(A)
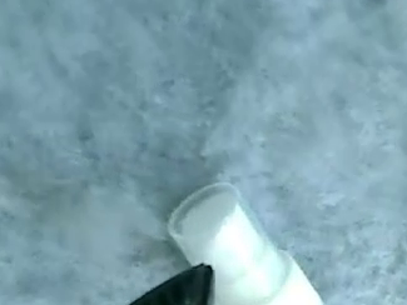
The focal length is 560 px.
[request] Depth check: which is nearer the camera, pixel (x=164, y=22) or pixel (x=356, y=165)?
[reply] Pixel (x=164, y=22)
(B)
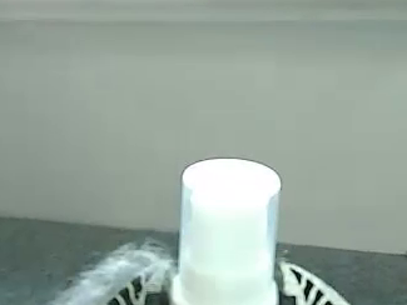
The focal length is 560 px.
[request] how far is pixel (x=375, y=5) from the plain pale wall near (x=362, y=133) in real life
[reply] Approx. 12.8 cm
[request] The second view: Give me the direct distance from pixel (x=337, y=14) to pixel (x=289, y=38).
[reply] Approx. 6.1 cm
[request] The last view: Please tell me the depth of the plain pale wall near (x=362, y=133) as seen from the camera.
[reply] Approx. 49.6 cm
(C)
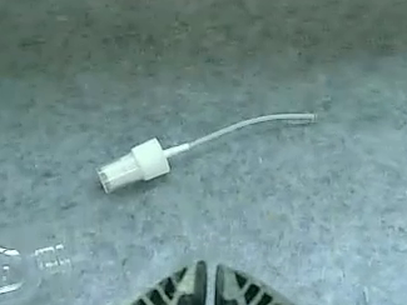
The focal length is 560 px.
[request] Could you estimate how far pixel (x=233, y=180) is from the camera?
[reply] Approx. 34.8 cm
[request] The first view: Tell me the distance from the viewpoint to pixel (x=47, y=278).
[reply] Approx. 13.2 cm
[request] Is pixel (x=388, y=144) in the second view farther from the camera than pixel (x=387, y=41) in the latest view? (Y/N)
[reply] Y
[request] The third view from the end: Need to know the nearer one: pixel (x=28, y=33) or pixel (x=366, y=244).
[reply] Pixel (x=28, y=33)
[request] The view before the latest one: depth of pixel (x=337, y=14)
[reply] Approx. 42.2 cm
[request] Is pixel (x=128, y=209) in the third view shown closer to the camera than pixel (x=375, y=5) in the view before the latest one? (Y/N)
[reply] Y
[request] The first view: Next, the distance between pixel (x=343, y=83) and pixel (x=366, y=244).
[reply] Approx. 5.0 cm
